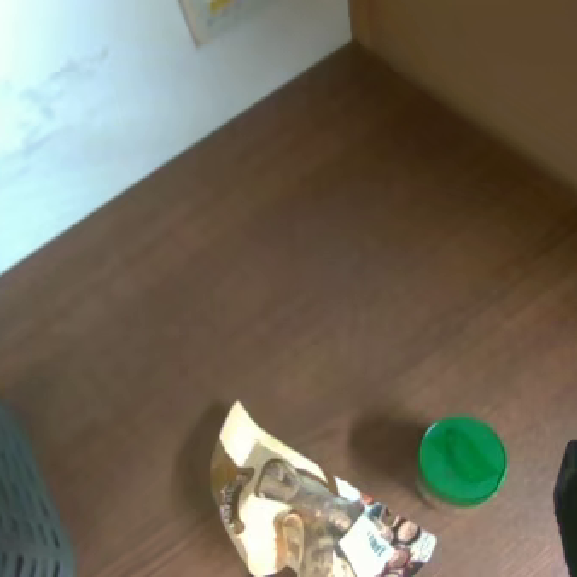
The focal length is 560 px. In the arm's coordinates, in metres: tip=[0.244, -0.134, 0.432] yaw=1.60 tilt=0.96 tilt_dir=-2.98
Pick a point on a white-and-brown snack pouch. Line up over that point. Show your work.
White-and-brown snack pouch: at (306, 524)
Going straight down, the gripper lands at: (365, 564)
Error right in the picture ≈ -0.045 m
Error up in the picture ≈ 0.027 m
Picture right, in the arm's axes = (cos(yaw), sin(yaw)) = (cos(1.60), sin(1.60)) = (-0.029, 1.000)
Picture up, in the arm's axes = (-sin(yaw), cos(yaw)) = (-1.000, -0.029)
Move = error right · picture right + error up · picture up = -0.045 · (-0.029, 1.000) + 0.027 · (-1.000, -0.029) = (-0.026, -0.046) m
Goal = tip + move = (0.244, -0.134) + (-0.026, -0.046) = (0.218, -0.180) m
Distance to move = √((-0.026)² + (-0.046)²) = 0.053 m
Lined up before moving (within 0.02 m)? 0.053 ≥ 0.02, so no
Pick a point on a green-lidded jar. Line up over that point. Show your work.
Green-lidded jar: at (461, 449)
Going straight down, the gripper lands at: (365, 564)
Error right in the picture ≈ 0.082 m
Error up in the picture ≈ 0.077 m
Picture right, in the arm's axes = (cos(yaw), sin(yaw)) = (cos(1.60), sin(1.60)) = (-0.029, 1.000)
Picture up, in the arm's axes = (-sin(yaw), cos(yaw)) = (-1.000, -0.029)
Move = error right · picture right + error up · picture up = 0.082 · (-0.029, 1.000) + 0.077 · (-1.000, -0.029) = (-0.079, 0.080) m
Goal = tip + move = (0.244, -0.134) + (-0.079, 0.080) = (0.165, -0.054) m
Distance to move = √((-0.079)² + 0.080²) = 0.112 m
Lined up before moving (within 0.02 m)? 0.112 ≥ 0.02, so no
